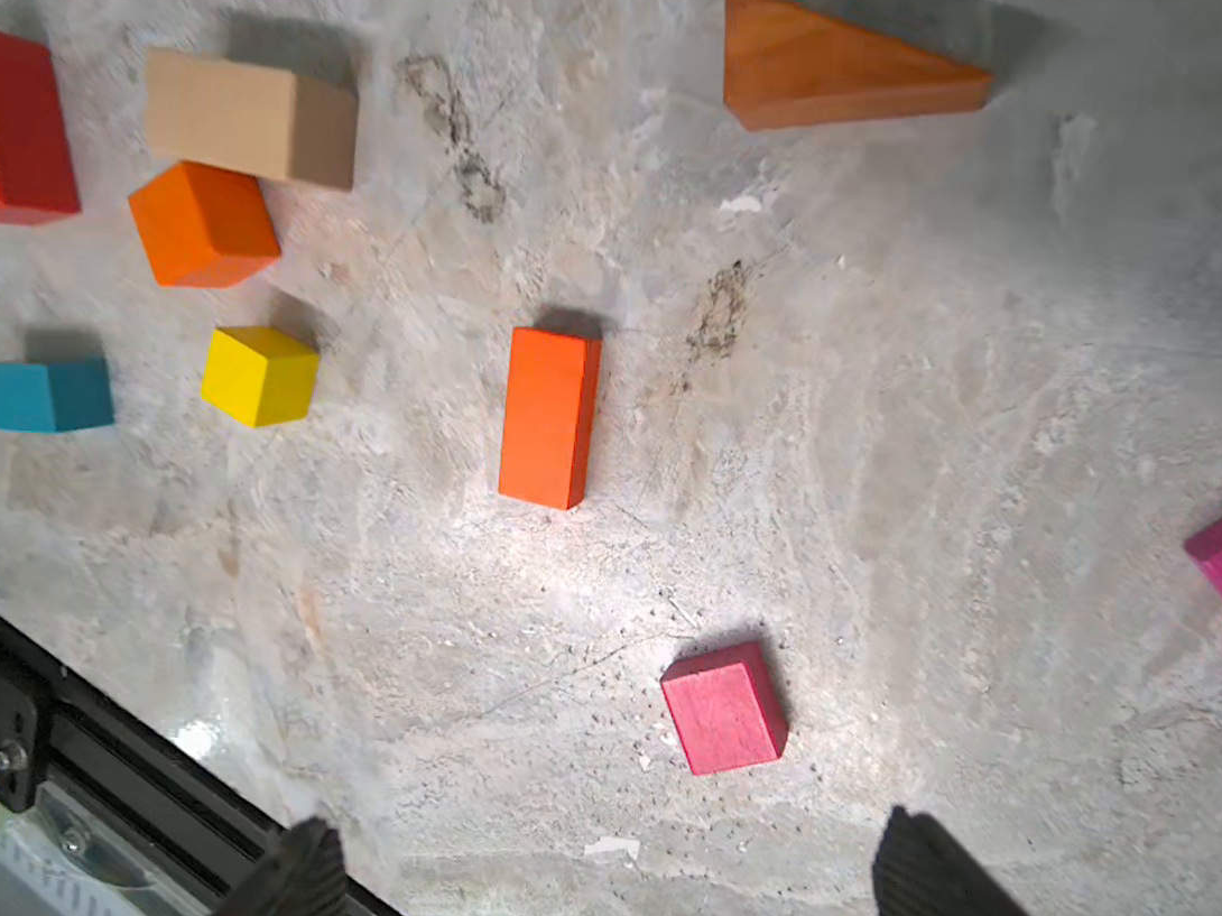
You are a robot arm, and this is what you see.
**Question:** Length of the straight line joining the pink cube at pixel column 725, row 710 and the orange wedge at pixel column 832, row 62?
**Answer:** distance from the pink cube at pixel column 725, row 710 to the orange wedge at pixel column 832, row 62 is roughly 0.164 metres

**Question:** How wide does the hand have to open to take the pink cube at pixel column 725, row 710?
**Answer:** To grasp the pink cube at pixel column 725, row 710, the gripper must open about 0.032 metres.

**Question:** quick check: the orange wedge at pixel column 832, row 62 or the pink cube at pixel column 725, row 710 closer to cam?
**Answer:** Comparing the orange wedge at pixel column 832, row 62 with the pink cube at pixel column 725, row 710, the nearer to the camera is the orange wedge.

